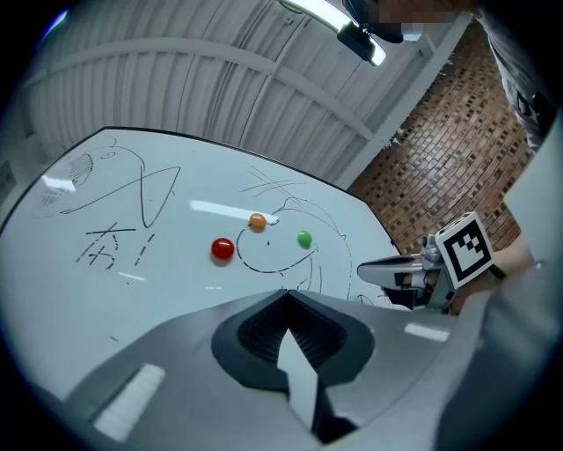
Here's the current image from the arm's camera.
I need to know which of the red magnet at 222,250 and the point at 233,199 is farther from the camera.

The point at 233,199.

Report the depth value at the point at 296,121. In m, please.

Approx. 1.258 metres.

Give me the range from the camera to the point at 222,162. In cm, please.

Approx. 29.4 centimetres.

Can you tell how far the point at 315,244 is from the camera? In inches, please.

Approx. 10.1 inches.

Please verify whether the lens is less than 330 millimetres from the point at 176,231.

Yes.

